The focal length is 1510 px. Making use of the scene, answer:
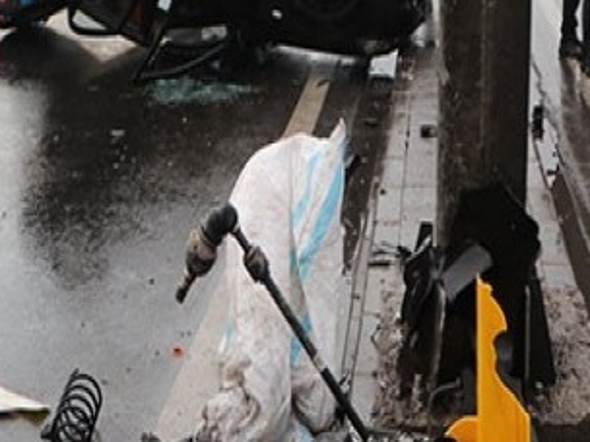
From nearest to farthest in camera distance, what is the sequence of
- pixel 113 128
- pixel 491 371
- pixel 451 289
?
pixel 491 371 → pixel 451 289 → pixel 113 128

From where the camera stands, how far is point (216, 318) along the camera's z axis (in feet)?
20.0

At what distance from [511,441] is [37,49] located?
28.8 ft

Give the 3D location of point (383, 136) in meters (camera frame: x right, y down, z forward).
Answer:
(0.54, -0.51, 9.20)

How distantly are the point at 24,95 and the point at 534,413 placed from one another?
6.35 metres

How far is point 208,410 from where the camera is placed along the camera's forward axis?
473 centimetres

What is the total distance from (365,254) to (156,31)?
444 cm

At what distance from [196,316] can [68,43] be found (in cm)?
663

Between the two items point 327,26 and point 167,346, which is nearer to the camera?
point 167,346

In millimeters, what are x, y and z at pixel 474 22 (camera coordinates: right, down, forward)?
(584, -647, 4896)

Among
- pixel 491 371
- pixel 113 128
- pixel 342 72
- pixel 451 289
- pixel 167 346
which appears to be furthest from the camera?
pixel 342 72

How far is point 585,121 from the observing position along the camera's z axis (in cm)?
954

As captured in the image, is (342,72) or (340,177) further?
(342,72)

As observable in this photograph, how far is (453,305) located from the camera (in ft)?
15.3

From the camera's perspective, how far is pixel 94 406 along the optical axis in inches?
200

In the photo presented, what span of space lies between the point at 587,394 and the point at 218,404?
1170 mm

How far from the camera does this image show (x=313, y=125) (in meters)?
9.43

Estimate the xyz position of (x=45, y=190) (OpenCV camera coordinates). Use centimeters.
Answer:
(-131, -16, 797)

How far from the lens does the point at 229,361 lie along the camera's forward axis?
4.75 meters

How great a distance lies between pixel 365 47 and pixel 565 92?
1468 mm

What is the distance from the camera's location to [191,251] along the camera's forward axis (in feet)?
14.0

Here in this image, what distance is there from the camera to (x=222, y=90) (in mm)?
10526
